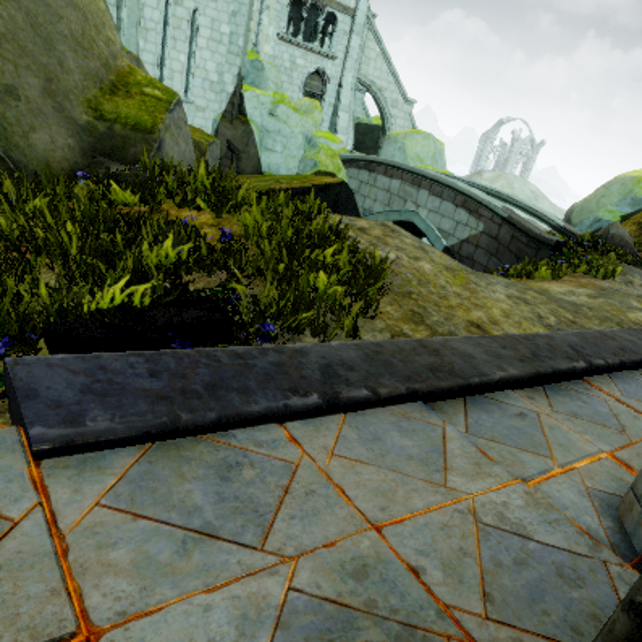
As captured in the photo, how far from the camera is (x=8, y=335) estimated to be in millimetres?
3219

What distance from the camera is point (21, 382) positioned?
2.40 m

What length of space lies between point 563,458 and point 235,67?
2207 centimetres

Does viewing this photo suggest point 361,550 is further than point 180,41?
No

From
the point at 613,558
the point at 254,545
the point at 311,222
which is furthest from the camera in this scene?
the point at 311,222

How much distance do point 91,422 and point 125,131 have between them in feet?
23.4

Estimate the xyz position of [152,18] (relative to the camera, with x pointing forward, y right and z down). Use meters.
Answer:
(20.20, -5.68, -10.27)

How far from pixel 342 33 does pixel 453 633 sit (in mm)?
31030

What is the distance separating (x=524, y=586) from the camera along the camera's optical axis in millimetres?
1949

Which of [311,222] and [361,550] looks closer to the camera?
[361,550]

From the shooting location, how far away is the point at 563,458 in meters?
3.09

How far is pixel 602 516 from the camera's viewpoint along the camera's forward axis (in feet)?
8.64

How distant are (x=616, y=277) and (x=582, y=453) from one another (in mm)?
10452

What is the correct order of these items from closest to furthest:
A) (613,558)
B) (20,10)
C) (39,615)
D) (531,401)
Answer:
1. (39,615)
2. (613,558)
3. (531,401)
4. (20,10)

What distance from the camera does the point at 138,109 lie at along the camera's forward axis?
8.95 m

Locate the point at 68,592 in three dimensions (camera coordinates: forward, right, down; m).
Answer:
(1.55, -0.77, 0.84)

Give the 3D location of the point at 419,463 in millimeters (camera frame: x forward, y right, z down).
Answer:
(2642, 531, 764)

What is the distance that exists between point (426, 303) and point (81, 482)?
13.9 ft

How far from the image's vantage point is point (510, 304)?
21.4ft

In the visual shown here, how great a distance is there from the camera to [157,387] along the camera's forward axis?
2.60 metres

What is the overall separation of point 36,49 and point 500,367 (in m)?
7.44

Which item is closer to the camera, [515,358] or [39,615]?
[39,615]

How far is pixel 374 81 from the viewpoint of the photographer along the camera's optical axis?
30496 millimetres
